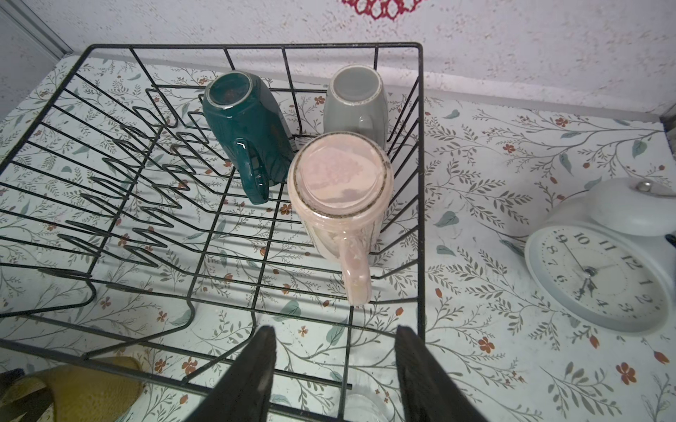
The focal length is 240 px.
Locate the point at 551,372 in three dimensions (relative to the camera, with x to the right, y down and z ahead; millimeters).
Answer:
(218, 156, 238)

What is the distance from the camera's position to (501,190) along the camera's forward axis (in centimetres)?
31.7

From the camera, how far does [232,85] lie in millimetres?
240

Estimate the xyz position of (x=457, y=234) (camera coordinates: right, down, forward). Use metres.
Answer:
(0.156, 0.033, 0.299)

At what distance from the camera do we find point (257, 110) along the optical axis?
0.240 meters

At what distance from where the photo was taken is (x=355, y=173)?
0.183 meters

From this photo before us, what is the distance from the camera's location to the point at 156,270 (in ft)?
1.042

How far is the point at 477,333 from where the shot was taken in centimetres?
25.6

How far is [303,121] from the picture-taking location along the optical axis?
39.4 centimetres

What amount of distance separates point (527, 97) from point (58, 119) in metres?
0.843

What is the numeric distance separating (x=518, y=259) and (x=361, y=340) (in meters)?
0.207

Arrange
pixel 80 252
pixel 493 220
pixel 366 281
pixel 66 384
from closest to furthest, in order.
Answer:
pixel 366 281
pixel 66 384
pixel 493 220
pixel 80 252

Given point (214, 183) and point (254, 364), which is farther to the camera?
point (214, 183)

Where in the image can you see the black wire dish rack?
(256, 50)

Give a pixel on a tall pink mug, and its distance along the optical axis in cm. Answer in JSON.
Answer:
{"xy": [340, 182], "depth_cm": 18.1}

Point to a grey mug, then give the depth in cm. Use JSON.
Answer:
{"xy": [356, 99], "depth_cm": 23.4}

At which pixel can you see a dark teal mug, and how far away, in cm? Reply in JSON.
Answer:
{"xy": [245, 123], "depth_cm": 23.8}

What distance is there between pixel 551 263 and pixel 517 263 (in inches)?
1.41

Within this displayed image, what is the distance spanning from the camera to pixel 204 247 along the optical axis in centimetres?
31.2

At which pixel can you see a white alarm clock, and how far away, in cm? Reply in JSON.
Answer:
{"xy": [600, 270], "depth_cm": 20.8}

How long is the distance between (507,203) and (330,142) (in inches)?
10.20

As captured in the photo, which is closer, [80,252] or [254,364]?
[254,364]
